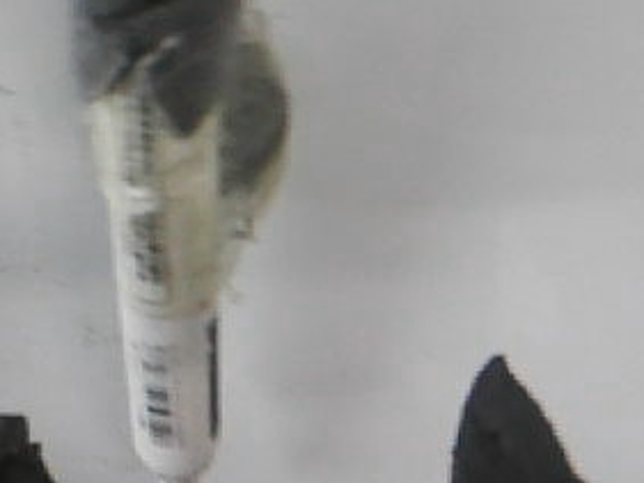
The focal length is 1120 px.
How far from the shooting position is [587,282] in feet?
0.63

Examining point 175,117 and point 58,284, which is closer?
point 175,117

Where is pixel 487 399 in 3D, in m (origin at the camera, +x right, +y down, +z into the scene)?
(0.018, 0.017, 0.124)

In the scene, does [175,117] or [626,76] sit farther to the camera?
[626,76]

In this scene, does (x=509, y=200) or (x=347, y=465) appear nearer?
(x=509, y=200)

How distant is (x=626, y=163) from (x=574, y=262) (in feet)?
0.07

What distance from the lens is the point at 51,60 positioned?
0.16 metres

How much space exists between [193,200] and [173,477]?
0.196 feet

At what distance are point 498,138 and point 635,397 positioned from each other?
0.211 feet

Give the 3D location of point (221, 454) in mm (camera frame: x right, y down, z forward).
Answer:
(-20, 42, 219)

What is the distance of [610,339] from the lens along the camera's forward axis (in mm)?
200

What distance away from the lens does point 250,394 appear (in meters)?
0.21

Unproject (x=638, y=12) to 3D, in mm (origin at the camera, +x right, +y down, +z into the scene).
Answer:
(44, -32, 161)

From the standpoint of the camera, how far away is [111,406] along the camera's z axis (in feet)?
0.69

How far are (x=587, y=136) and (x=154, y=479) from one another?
11.0 cm

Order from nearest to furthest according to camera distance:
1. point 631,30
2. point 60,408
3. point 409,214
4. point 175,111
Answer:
1. point 175,111
2. point 631,30
3. point 409,214
4. point 60,408

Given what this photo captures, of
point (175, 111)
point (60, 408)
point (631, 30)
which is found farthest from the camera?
point (60, 408)

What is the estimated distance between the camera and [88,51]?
13.4 centimetres

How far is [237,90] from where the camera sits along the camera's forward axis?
15.5cm

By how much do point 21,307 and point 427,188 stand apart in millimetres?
74

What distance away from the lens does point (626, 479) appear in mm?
223

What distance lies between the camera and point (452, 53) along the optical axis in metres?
0.16

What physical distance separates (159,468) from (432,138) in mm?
70
